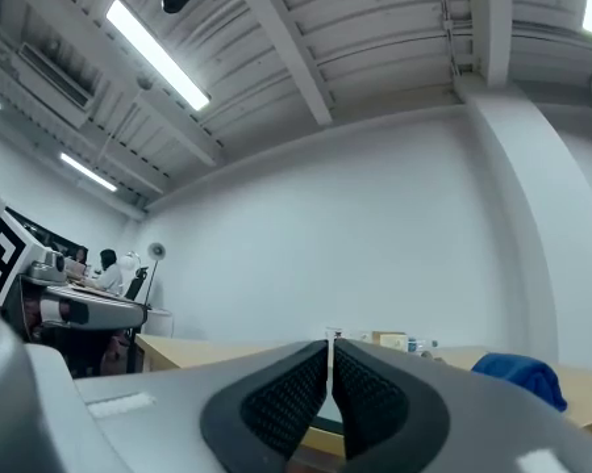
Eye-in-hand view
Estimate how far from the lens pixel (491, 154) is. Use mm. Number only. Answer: 883
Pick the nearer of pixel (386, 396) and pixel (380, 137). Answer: pixel (386, 396)
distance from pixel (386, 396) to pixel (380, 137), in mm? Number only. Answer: 1905
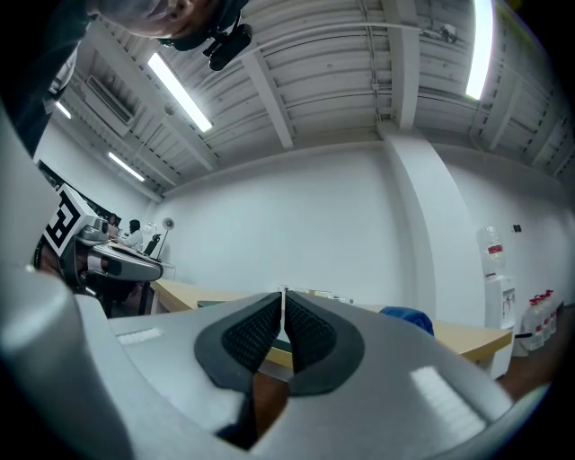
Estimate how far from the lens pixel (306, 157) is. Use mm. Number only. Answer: 1794
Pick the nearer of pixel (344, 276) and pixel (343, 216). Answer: pixel (344, 276)
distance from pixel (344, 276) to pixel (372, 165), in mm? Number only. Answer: 1282
